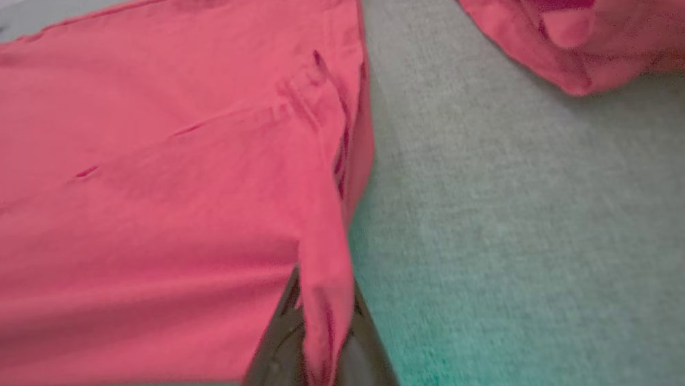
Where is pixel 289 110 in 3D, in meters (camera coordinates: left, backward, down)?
(0.021, -0.138, -0.032)

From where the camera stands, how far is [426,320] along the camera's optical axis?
106 mm

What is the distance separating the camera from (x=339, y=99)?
137mm

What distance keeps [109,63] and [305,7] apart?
107mm

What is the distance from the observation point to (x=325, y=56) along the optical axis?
158 millimetres

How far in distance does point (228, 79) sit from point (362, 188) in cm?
8.6

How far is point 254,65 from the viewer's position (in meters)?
0.163

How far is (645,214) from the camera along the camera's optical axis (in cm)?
11.8

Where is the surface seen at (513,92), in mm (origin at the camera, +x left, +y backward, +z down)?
(-69, -146, -40)

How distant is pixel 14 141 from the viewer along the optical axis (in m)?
0.160

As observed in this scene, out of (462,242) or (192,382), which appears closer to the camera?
(192,382)

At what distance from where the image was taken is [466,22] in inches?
6.70

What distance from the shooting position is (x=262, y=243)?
108 millimetres

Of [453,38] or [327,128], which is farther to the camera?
[453,38]

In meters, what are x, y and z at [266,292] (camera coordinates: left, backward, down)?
(0.025, -0.105, 0.032)

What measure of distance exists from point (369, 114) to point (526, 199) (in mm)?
66

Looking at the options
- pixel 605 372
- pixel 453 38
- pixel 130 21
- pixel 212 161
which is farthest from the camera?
pixel 130 21

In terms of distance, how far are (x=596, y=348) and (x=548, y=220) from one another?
42 millimetres

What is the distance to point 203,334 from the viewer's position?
10.1cm

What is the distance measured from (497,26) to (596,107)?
0.179ft

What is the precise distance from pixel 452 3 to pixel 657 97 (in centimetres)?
9.6

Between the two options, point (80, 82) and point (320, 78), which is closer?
point (320, 78)

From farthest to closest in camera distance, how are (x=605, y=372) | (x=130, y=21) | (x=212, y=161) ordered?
(x=130, y=21) > (x=212, y=161) > (x=605, y=372)
